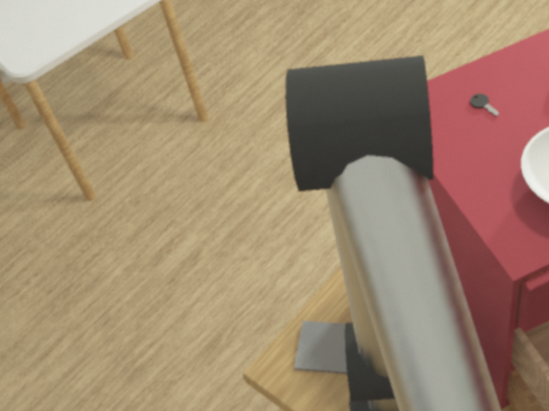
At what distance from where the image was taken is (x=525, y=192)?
921 mm

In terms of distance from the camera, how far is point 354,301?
2.730ft

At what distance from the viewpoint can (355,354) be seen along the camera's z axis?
965 millimetres

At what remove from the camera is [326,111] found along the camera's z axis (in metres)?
0.604

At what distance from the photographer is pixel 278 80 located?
8.278 feet

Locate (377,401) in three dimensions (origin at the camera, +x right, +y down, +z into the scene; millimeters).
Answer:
(121, 232, 1030)

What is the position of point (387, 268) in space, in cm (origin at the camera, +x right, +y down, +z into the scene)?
(7.8, 4.3, 60.2)

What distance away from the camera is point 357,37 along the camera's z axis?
2.578 m

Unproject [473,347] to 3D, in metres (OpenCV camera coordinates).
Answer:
(0.138, 0.098, 0.602)

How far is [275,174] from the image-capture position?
2.309 meters

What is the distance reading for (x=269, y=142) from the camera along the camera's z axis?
7.809 feet

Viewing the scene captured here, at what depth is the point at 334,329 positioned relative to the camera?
1.194 m
